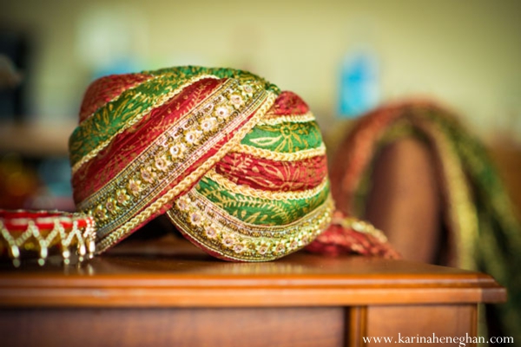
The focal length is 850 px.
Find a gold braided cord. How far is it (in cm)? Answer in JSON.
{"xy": [187, 180], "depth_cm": 80.9}
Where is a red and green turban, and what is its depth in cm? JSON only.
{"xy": [202, 160], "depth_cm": 80.8}
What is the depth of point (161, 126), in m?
0.81
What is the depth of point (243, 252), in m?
0.85
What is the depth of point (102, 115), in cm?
85.1
